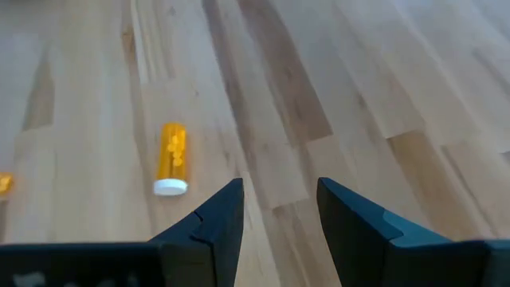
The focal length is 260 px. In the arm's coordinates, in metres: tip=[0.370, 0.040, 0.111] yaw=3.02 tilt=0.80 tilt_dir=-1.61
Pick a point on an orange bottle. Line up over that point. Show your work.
Orange bottle: pixel (170, 184)
Spot straight below the gripper: (283, 225)
Gap right in the image ≈ -0.091 m
Gap up in the image ≈ 0.029 m
Image right, in the arm's axes = (cos(yaw), sin(yaw)) = (cos(3.02), sin(3.02)) = (-0.993, 0.121)
Image up, in the arm's axes = (-sin(yaw), cos(yaw)) = (-0.121, -0.993)
Move = gap right × image right + gap up × image up = -0.091 × (-0.993, 0.121) + 0.029 × (-0.121, -0.993) = (0.087, -0.040) m
Goal = tip + move = (0.370, 0.040) + (0.087, -0.040) = (0.457, 0.000) m
Length of the move = √(0.087² + (-0.040)²) = 0.096 m
Lined up before the move (within 0.02 m)? 0.096 ≥ 0.02, so no
